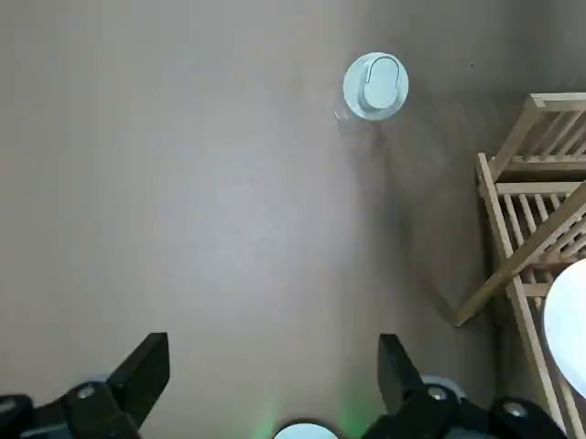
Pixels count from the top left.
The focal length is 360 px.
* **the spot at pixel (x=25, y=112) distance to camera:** 561 mm
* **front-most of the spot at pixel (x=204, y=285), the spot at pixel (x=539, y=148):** the spot at pixel (x=539, y=148)
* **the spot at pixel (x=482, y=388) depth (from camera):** 658 mm
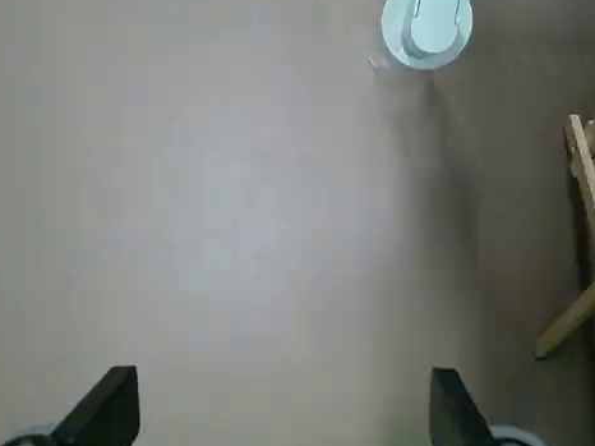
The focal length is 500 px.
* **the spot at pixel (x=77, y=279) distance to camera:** 639 mm
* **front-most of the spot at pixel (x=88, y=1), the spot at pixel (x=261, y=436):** the spot at pixel (x=88, y=1)
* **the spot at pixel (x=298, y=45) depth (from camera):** 540 mm
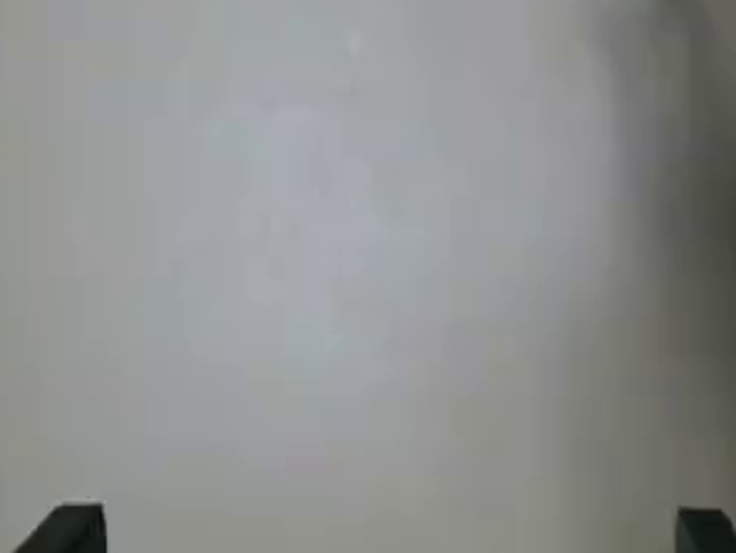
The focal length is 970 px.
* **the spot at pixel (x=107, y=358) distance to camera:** 651 mm
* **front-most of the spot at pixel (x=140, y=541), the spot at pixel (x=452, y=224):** the spot at pixel (x=452, y=224)
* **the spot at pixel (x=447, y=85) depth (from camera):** 564 mm
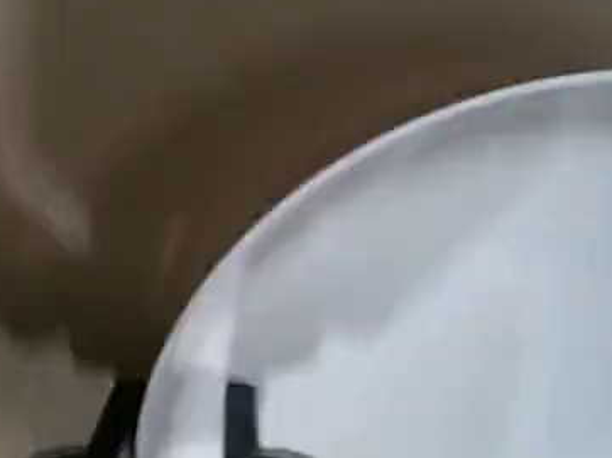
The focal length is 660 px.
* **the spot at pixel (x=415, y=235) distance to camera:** 133 mm
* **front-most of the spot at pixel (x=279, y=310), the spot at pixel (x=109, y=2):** the spot at pixel (x=109, y=2)
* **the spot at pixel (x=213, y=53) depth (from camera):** 120 mm
